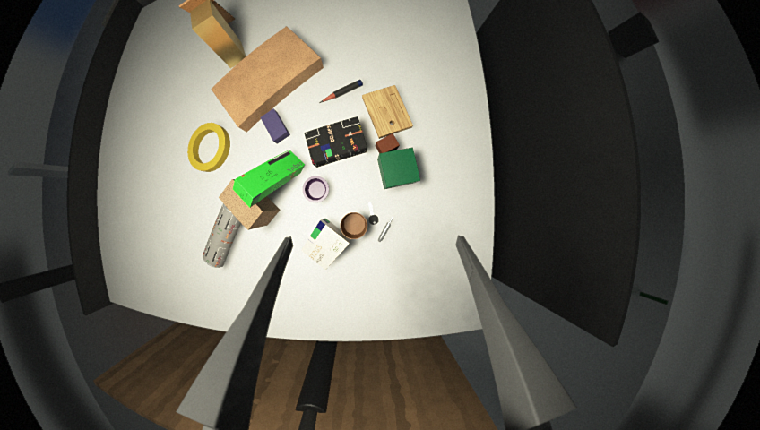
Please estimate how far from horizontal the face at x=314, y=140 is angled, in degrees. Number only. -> 0
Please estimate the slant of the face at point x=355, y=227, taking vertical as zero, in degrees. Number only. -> 89
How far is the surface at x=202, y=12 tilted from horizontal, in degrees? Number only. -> 0
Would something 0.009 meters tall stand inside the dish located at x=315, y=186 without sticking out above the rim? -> Yes.
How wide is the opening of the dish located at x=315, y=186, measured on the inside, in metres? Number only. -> 0.042
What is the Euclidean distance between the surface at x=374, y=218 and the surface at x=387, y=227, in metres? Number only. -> 0.032
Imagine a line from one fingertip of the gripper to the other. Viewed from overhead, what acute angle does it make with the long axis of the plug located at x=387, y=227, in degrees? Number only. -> 60
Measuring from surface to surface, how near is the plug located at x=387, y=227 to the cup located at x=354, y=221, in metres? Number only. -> 0.033
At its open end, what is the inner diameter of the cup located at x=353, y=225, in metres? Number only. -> 0.047
